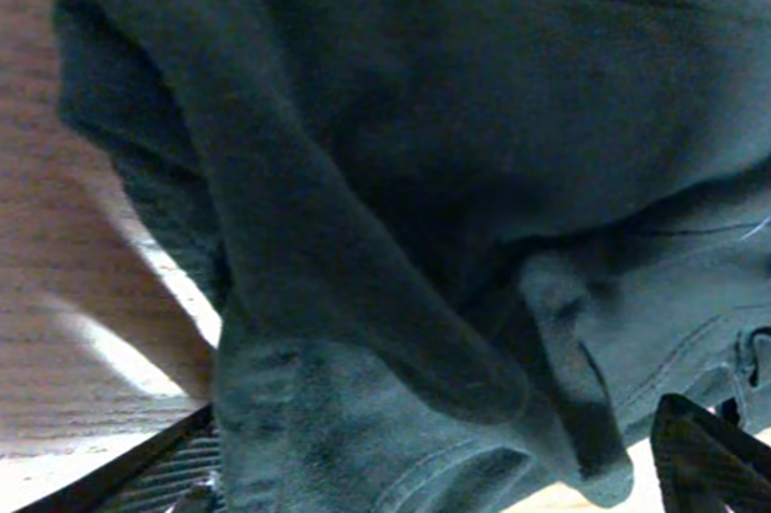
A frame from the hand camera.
| fingertip distance (the garment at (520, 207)) | 5 cm. |
